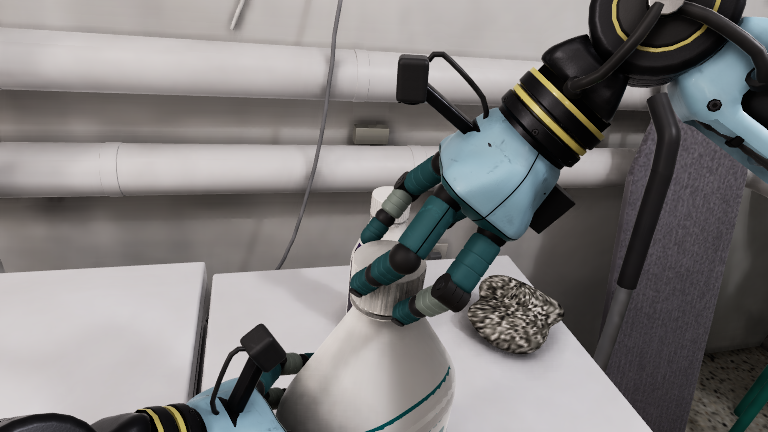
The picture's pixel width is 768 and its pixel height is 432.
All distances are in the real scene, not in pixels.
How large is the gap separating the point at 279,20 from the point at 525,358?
781mm

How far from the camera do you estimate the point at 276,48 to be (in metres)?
0.851

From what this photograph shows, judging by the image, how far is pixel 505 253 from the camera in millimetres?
1401

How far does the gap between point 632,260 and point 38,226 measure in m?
1.237

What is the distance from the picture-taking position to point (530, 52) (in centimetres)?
109.0

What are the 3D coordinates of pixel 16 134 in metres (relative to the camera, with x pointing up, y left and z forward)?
(0.161, 0.728, 0.907)

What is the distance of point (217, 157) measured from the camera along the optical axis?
911 mm

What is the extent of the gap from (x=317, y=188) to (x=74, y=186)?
454mm

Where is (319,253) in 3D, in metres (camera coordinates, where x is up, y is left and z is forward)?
(-0.101, 0.173, 1.230)

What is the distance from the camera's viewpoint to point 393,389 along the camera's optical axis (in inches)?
13.78

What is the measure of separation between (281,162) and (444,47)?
1.472 feet

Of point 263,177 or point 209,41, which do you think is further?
point 263,177

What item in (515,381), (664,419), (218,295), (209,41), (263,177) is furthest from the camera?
(664,419)

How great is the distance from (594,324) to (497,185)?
5.453 ft

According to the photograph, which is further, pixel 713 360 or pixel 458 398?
pixel 713 360

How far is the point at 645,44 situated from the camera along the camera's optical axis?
0.720 ft

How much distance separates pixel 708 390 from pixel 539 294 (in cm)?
158.5

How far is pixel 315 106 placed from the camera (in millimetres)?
1027

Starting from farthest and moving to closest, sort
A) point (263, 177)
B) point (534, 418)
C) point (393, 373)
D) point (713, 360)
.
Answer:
point (713, 360), point (263, 177), point (534, 418), point (393, 373)

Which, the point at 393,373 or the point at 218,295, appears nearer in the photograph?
the point at 393,373

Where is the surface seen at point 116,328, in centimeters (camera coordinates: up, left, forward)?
(-17.0, 40.3, 69.1)

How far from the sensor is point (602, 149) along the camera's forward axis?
118.2 cm

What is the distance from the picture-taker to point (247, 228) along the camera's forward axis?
1139 mm
